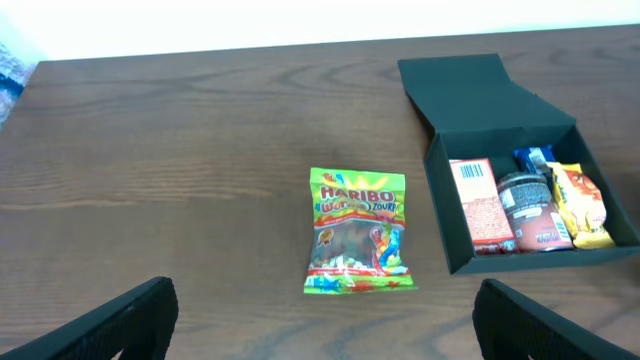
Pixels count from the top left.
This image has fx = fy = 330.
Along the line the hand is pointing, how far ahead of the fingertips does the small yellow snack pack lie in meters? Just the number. 0.283
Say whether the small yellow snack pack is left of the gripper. No
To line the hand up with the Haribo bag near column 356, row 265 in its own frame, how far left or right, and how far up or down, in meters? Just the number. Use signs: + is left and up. -0.043, -0.206
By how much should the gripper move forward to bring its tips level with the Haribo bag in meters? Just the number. 0.253
